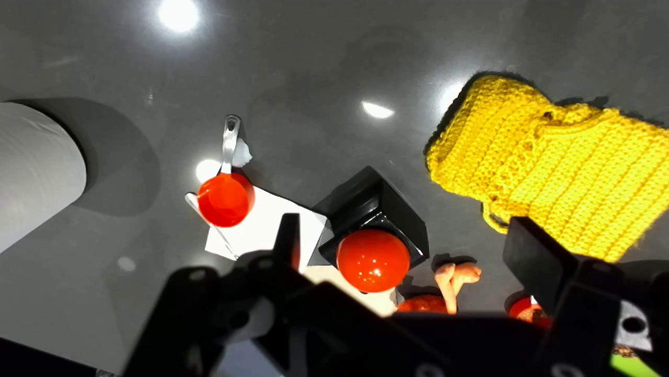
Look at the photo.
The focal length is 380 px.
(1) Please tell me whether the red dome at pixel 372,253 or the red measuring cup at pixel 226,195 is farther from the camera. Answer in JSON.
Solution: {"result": "red measuring cup"}
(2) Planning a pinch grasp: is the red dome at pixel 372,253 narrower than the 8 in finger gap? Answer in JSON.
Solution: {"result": true}
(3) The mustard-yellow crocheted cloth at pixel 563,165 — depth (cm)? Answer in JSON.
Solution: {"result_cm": 42.6}
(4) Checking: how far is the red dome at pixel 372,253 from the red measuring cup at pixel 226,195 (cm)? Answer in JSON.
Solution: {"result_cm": 22.1}
